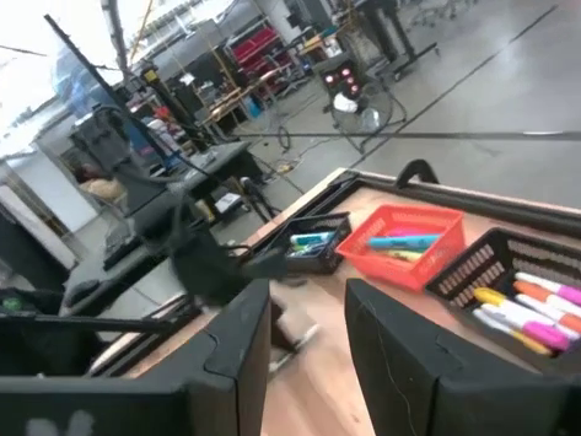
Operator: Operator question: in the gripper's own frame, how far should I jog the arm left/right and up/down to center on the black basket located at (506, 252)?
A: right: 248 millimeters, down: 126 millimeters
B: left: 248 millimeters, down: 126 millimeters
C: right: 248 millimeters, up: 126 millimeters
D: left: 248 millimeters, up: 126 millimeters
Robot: A: right: 248 millimeters, down: 126 millimeters
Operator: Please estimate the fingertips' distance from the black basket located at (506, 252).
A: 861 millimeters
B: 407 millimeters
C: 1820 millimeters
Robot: B: 407 millimeters
